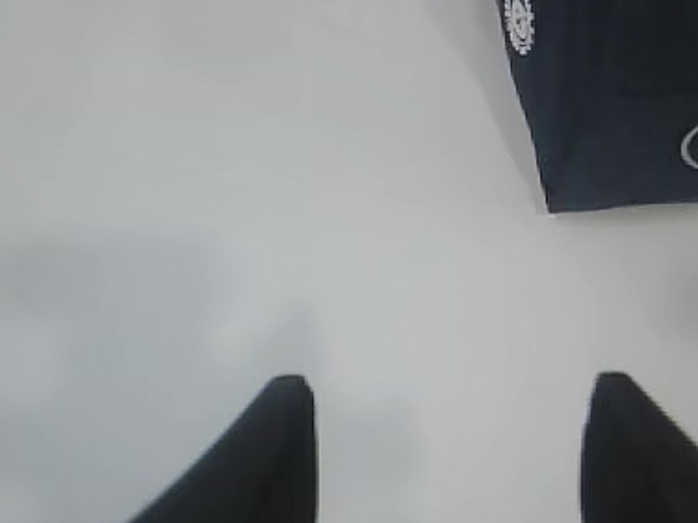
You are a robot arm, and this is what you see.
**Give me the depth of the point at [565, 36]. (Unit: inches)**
13.6 inches.

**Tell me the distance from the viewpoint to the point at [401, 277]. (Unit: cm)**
40.1 centimeters.

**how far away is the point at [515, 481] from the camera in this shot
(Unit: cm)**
34.5 centimeters.

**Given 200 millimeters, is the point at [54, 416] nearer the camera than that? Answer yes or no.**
No.

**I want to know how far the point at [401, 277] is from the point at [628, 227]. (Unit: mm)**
102 millimeters.

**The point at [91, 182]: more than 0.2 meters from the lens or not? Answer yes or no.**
Yes.

